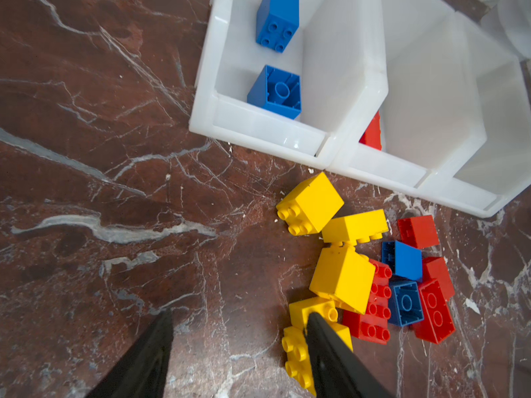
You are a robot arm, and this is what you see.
- If detections are sorted by top-left-origin y in descending order, which comes first, the blue lego @ [274, 93] or the yellow lego @ [312, 203]?
= the yellow lego
- To help someone find the red lego @ [418, 231], should I tell them to look left of the yellow lego @ [312, 203] in the image?
= no
- The red lego @ [418, 231] is not as close as the yellow lego @ [312, 203] to which side edge of the photo, left or right?
= left
- From the wrist camera's view, which side of the glossy yellow studded brick @ [345, 271] faces toward the gripper: left or right?
= left
